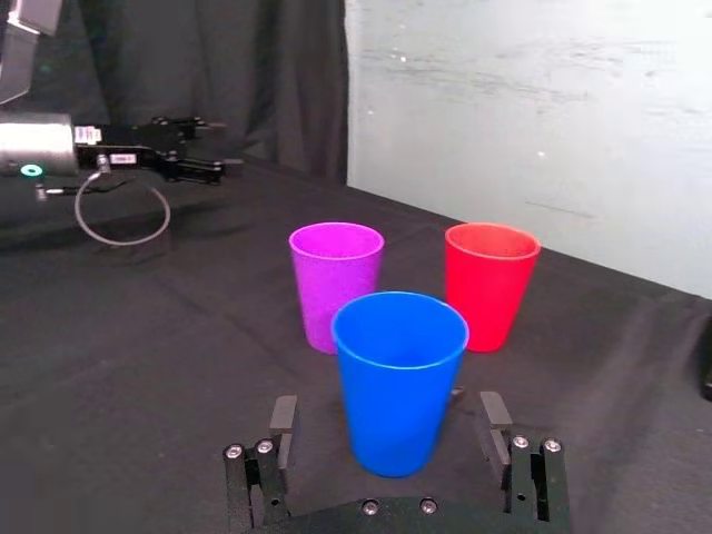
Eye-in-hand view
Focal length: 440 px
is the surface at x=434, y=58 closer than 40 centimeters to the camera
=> No
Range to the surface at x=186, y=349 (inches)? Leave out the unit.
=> 12.5
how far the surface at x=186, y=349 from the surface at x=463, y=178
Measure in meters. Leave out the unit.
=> 0.690
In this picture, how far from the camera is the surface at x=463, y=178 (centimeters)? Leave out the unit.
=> 87.1
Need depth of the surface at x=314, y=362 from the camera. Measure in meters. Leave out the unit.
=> 0.310
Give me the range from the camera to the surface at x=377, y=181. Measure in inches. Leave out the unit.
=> 40.4
